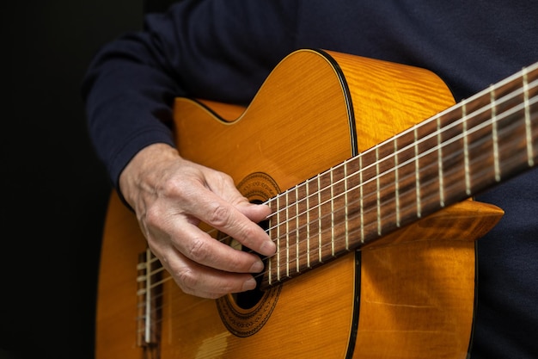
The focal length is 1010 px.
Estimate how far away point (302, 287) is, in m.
0.72
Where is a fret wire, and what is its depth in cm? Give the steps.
Position in the image: (494, 133)
Endpoints: (492, 85), (498, 181)
Size in pixels = √((498 - 492)² + (181 - 85)²) = 96 px
Real size ≈ 5.6 cm
Depth = focal length · real size / size in pixels = 1010 · 5.6 / 96 = 58.9 cm
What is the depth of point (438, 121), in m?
0.63
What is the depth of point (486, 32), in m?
0.79
